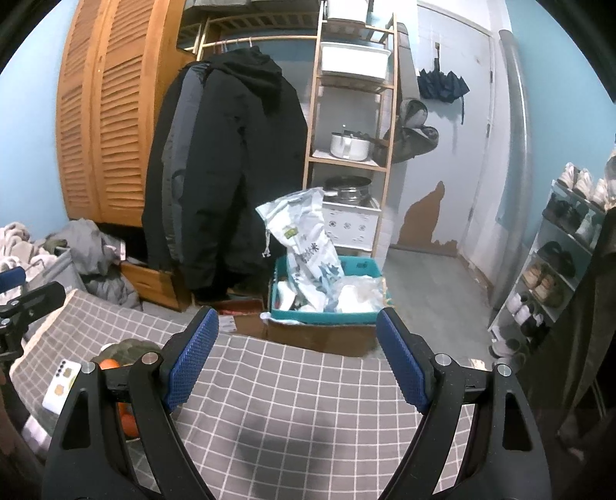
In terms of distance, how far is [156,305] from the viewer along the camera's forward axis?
98.7cm

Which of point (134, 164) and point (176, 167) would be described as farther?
point (134, 164)

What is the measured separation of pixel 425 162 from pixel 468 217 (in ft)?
1.97

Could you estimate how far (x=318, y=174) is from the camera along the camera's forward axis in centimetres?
106.9

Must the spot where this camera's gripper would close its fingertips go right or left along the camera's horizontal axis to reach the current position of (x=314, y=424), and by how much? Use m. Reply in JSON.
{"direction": "right", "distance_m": 0.028}

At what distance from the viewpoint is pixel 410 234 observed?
1.68 meters

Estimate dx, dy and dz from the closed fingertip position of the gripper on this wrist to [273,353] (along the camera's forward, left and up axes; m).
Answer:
(0.328, 0.051, -0.179)

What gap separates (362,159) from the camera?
2.676 feet

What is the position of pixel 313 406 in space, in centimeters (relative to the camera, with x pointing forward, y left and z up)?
(37.2, -2.9, -29.3)

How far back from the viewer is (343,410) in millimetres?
367

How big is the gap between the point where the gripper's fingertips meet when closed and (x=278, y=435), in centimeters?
34.0

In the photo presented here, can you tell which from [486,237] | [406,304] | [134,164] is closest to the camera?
[134,164]

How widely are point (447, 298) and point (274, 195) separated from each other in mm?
1223

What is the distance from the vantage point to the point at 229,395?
35.8 cm

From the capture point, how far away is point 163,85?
0.56 metres

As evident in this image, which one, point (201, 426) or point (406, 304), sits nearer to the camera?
point (201, 426)

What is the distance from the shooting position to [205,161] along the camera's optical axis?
0.58m

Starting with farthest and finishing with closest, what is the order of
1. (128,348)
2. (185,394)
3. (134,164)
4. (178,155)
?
(134,164), (178,155), (128,348), (185,394)

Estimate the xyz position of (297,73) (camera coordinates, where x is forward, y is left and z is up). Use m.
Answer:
(0.871, 0.001, 0.805)

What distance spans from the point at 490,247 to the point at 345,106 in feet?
4.66

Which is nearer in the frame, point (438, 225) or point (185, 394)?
point (185, 394)

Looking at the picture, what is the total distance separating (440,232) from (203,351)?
193.3 cm

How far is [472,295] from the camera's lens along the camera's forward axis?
1.24m

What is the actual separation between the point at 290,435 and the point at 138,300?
979 millimetres

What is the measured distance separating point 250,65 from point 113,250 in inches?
36.00

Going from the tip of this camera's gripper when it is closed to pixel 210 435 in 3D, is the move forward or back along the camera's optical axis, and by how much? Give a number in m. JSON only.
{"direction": "forward", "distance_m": 0.152}

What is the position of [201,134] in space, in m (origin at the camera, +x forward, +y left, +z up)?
(0.560, 0.265, 0.313)
